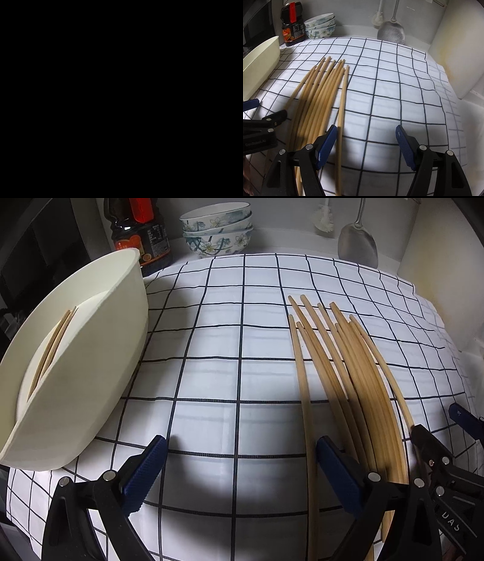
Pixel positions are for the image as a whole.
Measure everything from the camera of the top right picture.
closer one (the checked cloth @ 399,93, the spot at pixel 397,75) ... checked cloth @ 399,93
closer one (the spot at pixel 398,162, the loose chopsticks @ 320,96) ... spot at pixel 398,162
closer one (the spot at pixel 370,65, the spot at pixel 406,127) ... spot at pixel 406,127
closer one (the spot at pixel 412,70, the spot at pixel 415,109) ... spot at pixel 415,109
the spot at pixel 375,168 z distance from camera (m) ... 0.099
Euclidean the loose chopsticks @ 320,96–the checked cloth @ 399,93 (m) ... 0.135
